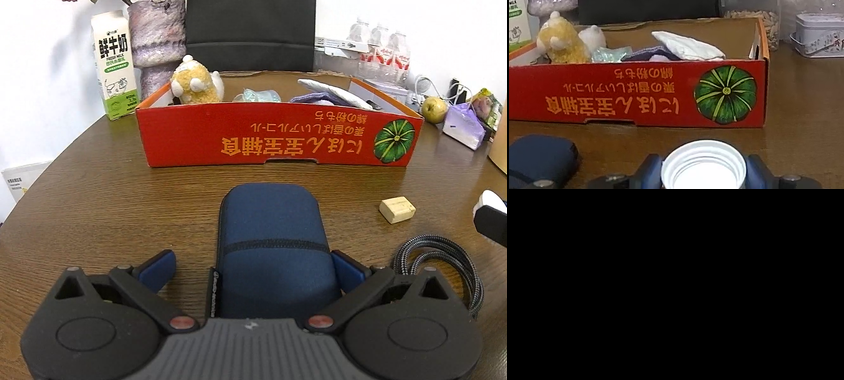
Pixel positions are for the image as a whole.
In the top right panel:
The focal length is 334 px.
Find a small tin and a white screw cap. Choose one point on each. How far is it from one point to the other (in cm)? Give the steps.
Small tin: at (826, 35), depth ~ 51.3 cm
White screw cap: at (703, 175), depth ~ 13.1 cm
Offset across the image ~ 23.1 cm
Depth offset = 51.3 - 13.1 = 38.2 cm
Total distance = sqrt(offset across the image**2 + depth offset**2) = sqrt(23.1**2 + 38.2**2) = 44.6 cm
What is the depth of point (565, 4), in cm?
57.1
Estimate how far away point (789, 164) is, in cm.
26.3
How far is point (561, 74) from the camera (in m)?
0.322
